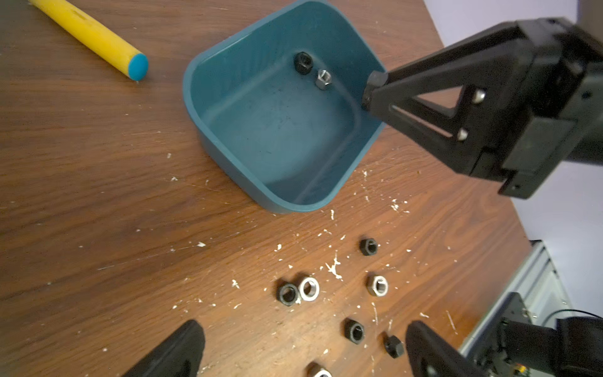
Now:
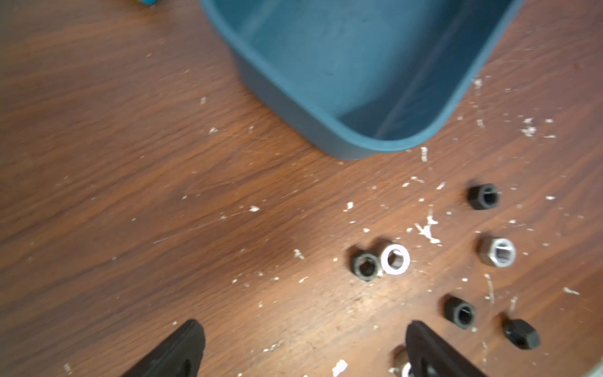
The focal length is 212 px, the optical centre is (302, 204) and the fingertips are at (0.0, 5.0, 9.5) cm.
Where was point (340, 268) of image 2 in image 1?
[268, 296]
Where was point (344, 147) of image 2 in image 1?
[273, 205]
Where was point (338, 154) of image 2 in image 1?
[270, 209]
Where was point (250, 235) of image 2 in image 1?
[195, 266]
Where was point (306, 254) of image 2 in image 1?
[241, 284]
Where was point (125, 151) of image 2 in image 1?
[85, 185]
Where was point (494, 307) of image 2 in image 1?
[378, 328]
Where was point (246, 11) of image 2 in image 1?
[212, 104]
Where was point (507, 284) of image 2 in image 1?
[385, 310]
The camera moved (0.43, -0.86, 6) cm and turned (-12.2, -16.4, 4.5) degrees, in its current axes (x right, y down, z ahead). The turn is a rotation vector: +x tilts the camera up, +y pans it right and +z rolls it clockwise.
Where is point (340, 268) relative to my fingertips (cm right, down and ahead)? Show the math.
Match in image 1: (268, 296)
Lens distortion: small, but non-square pixels can throw off triangulation
Estimated depth ≈ 17.8 cm
Right of the camera ≈ 3.2 cm
Down from the camera ≈ 4.9 cm
From the fingertips = (right, down, depth) - fingertips = (3.2, 4.9, 17.8) - (0.0, 5.0, 9.5) = (3.2, -0.1, 8.3) cm
Between the fingers? no
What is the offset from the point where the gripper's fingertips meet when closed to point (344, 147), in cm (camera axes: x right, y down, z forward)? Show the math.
Match in image 1: (273, 205)
Lens distortion: small, but non-square pixels can throw off triangulation
Estimated depth ≈ 13.0 cm
Right of the camera ≈ 2.6 cm
Down from the camera ≈ -3.3 cm
From the fingertips = (right, down, depth) - fingertips = (2.6, -3.3, 13.0) - (0.0, 5.0, 9.5) = (2.6, -8.3, 3.5) cm
Between the fingers? no
